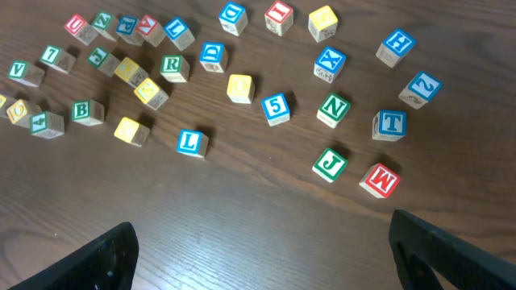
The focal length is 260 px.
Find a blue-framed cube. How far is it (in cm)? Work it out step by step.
Location: (330, 60)
Opposite edges: (321, 78), (336, 50)
Apparent size = √((336 − 321)² + (78 − 50)²) = 32 px
Physical size ≈ 4.1 cm
Distance from the camera = focal length × physical size ÷ apparent size = 260 × 4.1 ÷ 32 = 33.3 cm
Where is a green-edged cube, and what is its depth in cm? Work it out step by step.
Location: (330, 164)
Opposite edges: (321, 177), (338, 154)
Apparent size = √((338 − 321)² + (177 − 154)²) = 29 px
Physical size ≈ 3.4 cm
Distance from the camera = focal length × physical size ÷ apparent size = 260 × 3.4 ÷ 29 = 30.5 cm
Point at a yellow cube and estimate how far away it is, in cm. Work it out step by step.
Location: (240, 85)
Opposite edges: (227, 87), (254, 90)
Apparent size = √((254 − 227)² + (90 − 87)²) = 27 px
Physical size ≈ 3.6 cm
Distance from the camera = focal length × physical size ÷ apparent size = 260 × 3.6 ÷ 27 = 34.7 cm
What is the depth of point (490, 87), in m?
0.34
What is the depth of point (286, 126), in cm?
36.3
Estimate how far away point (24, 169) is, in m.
0.41
